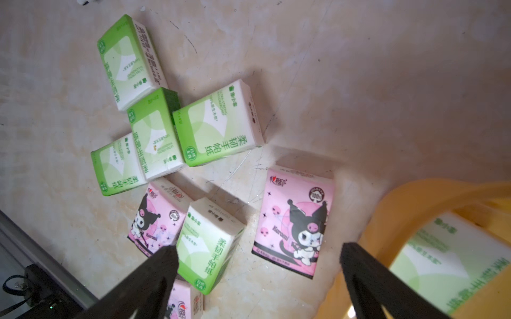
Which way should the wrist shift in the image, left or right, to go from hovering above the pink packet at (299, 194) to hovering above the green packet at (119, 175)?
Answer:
Left
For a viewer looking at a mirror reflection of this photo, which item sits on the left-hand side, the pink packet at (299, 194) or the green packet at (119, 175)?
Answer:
The pink packet
